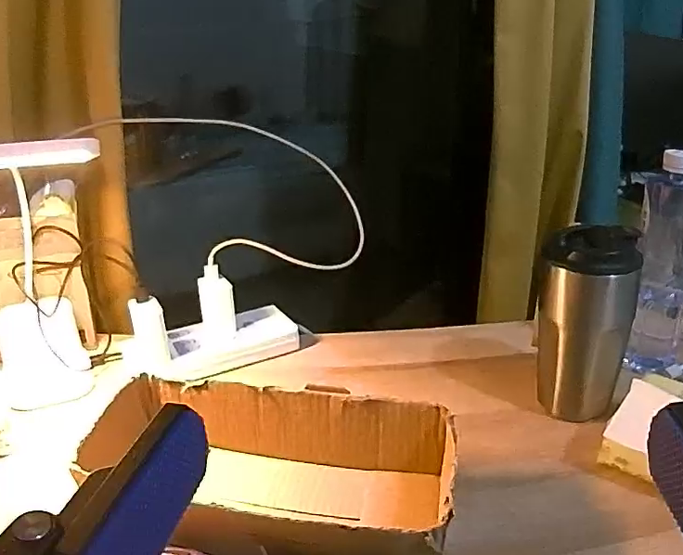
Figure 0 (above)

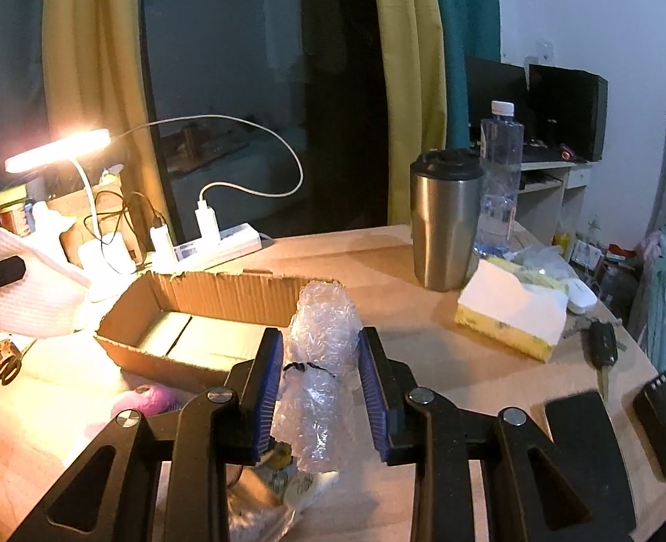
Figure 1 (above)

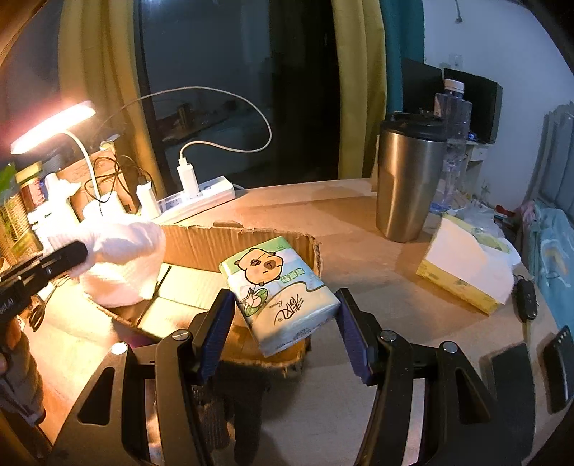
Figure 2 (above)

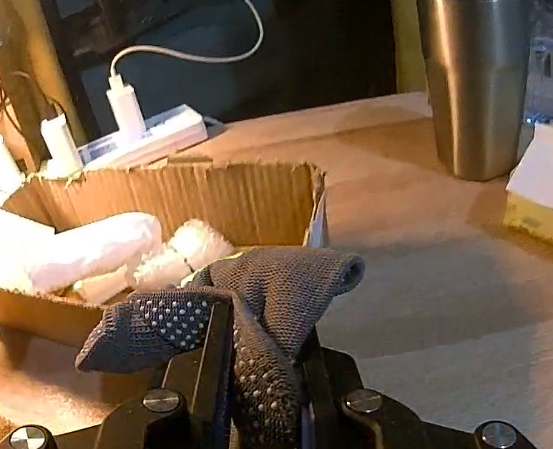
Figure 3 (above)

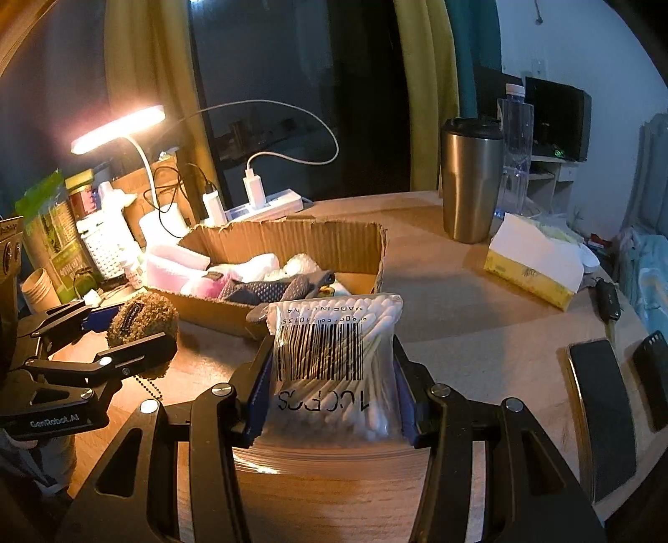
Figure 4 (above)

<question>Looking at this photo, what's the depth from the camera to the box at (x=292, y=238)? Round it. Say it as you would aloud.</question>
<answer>twelve inches</answer>
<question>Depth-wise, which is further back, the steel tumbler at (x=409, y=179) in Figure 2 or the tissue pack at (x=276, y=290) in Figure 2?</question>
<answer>the steel tumbler</answer>
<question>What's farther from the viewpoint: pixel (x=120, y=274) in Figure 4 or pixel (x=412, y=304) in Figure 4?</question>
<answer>pixel (x=120, y=274) in Figure 4</answer>
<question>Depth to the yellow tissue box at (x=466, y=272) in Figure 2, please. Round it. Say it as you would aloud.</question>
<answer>seven inches</answer>
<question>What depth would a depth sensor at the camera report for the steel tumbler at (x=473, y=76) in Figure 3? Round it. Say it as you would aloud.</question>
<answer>eleven inches</answer>
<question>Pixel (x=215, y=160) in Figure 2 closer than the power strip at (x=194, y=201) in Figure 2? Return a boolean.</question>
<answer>false</answer>
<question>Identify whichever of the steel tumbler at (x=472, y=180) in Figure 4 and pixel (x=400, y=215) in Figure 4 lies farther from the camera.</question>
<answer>pixel (x=400, y=215) in Figure 4</answer>
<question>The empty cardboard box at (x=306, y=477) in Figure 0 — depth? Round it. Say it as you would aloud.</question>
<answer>seventeen inches</answer>
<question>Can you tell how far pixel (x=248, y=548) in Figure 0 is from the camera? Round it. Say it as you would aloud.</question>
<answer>thirteen inches</answer>
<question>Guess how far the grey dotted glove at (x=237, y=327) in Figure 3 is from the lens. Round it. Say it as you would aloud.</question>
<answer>four inches</answer>
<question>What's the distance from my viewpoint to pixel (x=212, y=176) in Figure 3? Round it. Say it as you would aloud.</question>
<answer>twelve inches</answer>
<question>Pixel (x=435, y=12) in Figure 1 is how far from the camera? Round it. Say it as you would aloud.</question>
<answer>twenty-six inches</answer>
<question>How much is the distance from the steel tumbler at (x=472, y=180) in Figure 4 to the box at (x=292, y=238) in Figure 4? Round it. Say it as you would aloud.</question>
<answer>nine inches</answer>
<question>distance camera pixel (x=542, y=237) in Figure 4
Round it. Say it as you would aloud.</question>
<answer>eight inches</answer>
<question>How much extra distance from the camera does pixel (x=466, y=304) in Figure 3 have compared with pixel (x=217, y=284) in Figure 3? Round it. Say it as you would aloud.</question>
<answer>five inches</answer>
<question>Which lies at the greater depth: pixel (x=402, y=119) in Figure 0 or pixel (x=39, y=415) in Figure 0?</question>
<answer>pixel (x=402, y=119) in Figure 0</answer>
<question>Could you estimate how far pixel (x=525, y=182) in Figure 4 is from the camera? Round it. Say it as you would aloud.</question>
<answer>twelve inches</answer>
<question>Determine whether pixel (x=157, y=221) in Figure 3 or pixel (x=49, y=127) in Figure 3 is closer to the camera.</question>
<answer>pixel (x=157, y=221) in Figure 3</answer>
